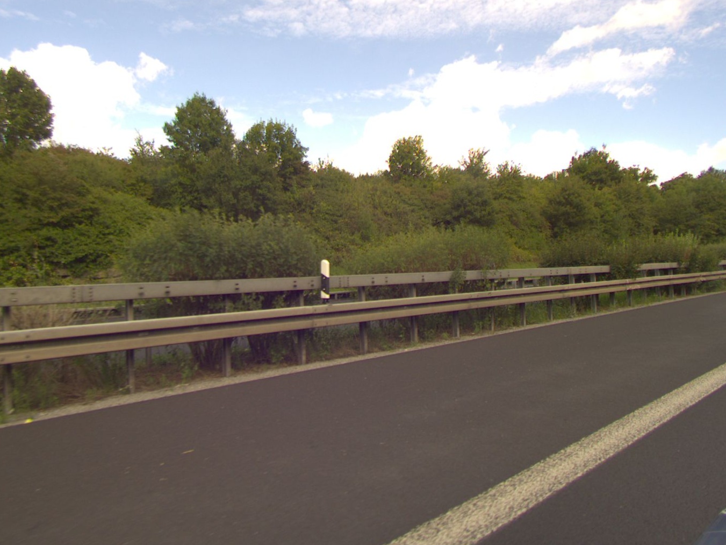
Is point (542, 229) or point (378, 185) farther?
point (542, 229)

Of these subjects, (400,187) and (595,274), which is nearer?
(595,274)

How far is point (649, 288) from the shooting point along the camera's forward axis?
18.6 metres

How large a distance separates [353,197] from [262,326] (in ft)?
122

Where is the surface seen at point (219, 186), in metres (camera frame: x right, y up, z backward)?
(-9.03, 5.16, -32.66)

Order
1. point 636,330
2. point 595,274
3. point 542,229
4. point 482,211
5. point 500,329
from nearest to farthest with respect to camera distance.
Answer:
1. point 636,330
2. point 500,329
3. point 595,274
4. point 482,211
5. point 542,229

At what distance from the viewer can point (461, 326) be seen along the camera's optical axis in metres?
11.3

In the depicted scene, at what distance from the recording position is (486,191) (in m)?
48.6

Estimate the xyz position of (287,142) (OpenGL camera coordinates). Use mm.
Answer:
(-6202, 10158, -42688)

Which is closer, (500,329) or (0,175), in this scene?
(500,329)

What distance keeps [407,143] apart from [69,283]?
49513 millimetres

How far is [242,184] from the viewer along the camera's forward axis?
3304 centimetres

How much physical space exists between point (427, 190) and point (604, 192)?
31306 mm

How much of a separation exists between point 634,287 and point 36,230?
28099 millimetres

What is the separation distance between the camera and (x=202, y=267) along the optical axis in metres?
6.82

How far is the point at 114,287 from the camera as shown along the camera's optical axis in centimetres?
583

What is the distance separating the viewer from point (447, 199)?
51.8 metres

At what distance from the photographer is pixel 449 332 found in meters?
11.2

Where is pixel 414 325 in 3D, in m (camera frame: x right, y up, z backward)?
(0.94, -0.93, -10.06)

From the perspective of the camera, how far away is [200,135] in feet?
122

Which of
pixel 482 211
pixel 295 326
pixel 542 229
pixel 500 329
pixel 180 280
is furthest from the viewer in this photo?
pixel 542 229

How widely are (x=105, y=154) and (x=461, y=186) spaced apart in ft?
105

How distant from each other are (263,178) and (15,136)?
632 inches
